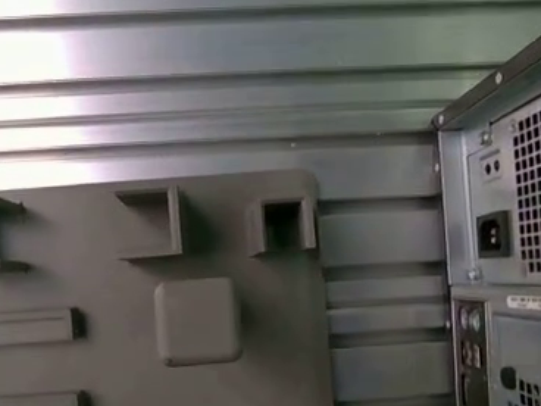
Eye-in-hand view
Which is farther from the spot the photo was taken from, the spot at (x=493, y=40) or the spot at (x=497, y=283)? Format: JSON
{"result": "spot at (x=493, y=40)"}

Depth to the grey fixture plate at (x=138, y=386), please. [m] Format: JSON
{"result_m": 0.320}

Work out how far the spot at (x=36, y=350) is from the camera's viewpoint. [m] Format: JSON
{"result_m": 0.317}

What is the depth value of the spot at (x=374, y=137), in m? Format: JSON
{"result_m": 0.358}

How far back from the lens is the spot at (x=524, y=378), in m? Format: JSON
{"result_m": 0.258}

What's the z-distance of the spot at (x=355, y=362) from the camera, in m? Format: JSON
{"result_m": 0.339}

